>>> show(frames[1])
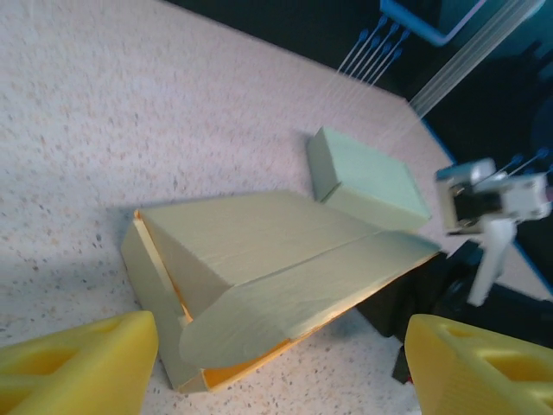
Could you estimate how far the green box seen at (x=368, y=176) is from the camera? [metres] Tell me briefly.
0.405 m, roughly.
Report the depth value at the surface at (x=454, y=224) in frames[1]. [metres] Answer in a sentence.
I'd estimate 0.189 m.
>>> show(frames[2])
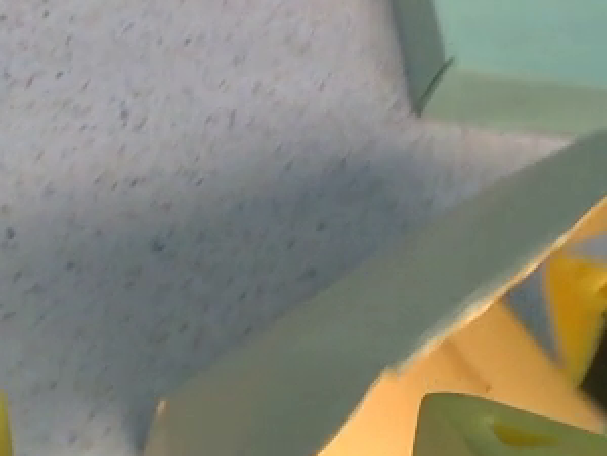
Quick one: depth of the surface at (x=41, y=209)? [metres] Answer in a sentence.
That's 0.340 m.
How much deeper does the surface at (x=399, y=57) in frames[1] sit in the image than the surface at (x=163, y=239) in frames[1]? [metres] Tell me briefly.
Estimated 0.530 m.
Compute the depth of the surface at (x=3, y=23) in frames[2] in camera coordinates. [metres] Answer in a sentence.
It's 0.381 m away.
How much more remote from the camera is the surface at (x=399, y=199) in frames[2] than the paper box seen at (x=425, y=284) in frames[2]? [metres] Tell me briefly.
Roughly 0.203 m farther from the camera.
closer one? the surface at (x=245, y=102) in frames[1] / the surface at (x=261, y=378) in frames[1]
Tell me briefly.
the surface at (x=261, y=378) in frames[1]
